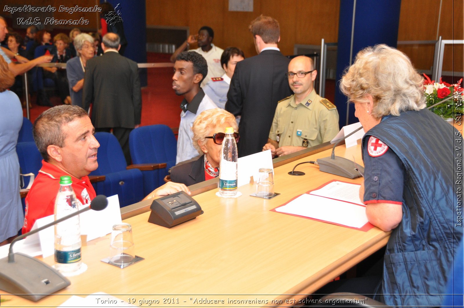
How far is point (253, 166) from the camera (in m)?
2.438
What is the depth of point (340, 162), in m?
2.654
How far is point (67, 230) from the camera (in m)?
1.486
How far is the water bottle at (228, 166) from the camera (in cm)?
223.8
